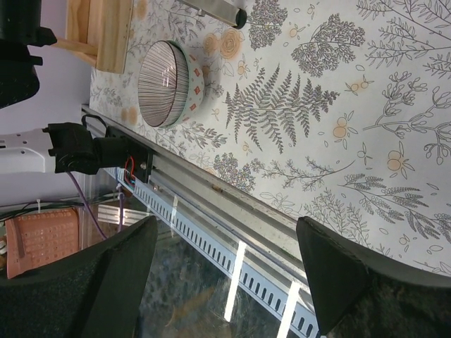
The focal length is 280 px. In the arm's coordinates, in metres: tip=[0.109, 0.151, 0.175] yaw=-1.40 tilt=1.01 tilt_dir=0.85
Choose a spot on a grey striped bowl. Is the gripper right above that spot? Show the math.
Grey striped bowl: at (163, 84)
Spot straight below the gripper: (353, 172)
Gap right in the image ≈ -0.275 m
Gap up in the image ≈ 0.111 m
Image right, in the arm's axes = (cos(yaw), sin(yaw)) = (cos(-1.40), sin(-1.40)) = (0.170, -0.985)
Image up, in the arm's axes = (-sin(yaw), cos(yaw)) = (0.985, 0.170)
Move = gap right * image right + gap up * image up = -0.275 * (0.170, -0.985) + 0.111 * (0.985, 0.170) = (0.063, 0.290) m
Goal = tip + move = (0.109, 0.151) + (0.063, 0.290) = (0.172, 0.441) m
Distance to move = sqrt(0.063^2 + 0.290^2) = 0.297 m
Lined up (within 0.02 m)? 0.297 >= 0.02, so no
